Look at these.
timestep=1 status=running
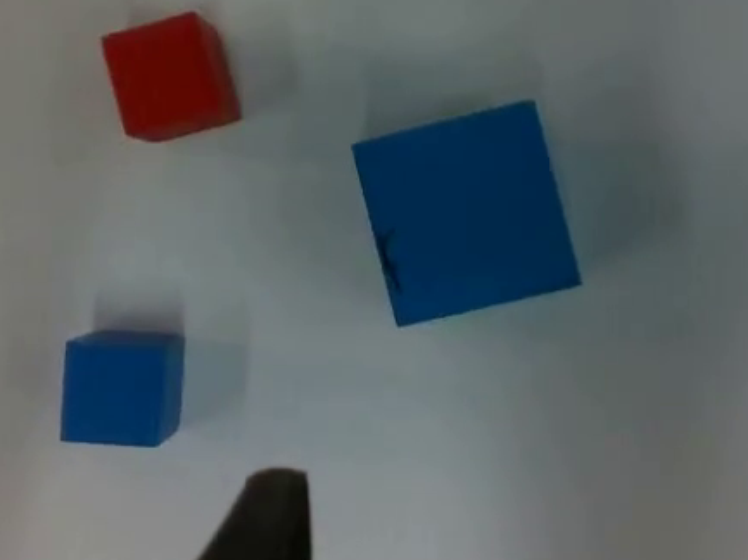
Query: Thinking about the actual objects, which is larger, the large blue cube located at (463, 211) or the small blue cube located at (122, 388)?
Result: The large blue cube
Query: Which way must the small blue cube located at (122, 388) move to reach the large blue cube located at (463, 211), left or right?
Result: Right
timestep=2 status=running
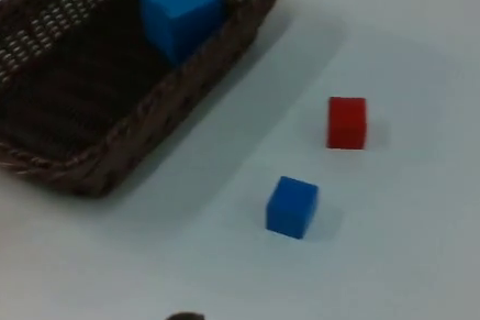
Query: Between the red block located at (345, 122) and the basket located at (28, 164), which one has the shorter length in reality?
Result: The red block
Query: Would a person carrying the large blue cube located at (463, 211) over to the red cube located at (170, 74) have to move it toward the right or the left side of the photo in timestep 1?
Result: Left
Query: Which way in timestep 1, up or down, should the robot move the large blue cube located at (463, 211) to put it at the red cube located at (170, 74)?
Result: Up
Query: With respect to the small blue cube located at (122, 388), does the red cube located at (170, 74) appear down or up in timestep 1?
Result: Up
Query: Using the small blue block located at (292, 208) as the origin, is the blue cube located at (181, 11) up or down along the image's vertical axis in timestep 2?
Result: Up
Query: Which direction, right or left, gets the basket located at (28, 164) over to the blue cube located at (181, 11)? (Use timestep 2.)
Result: Right
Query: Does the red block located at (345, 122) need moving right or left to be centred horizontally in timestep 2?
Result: Left
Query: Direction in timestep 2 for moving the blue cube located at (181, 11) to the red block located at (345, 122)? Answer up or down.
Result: Down
